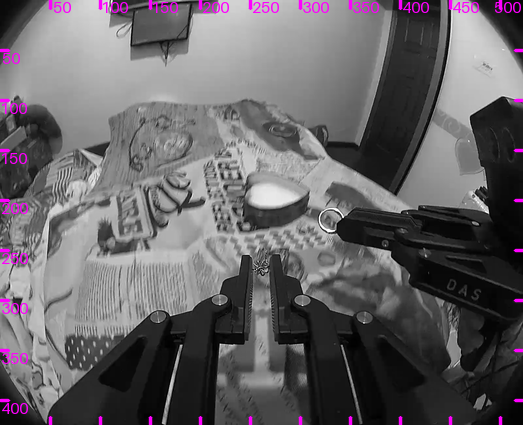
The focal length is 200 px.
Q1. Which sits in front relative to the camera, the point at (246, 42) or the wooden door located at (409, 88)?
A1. The point at (246, 42)

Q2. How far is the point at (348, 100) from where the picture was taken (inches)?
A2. 67.3 inches

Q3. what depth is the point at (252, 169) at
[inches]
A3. 15.2 inches

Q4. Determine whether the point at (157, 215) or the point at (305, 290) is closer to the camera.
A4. The point at (305, 290)

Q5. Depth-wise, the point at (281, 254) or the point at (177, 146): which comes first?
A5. The point at (281, 254)

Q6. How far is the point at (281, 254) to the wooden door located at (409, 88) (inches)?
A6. 81.7 inches

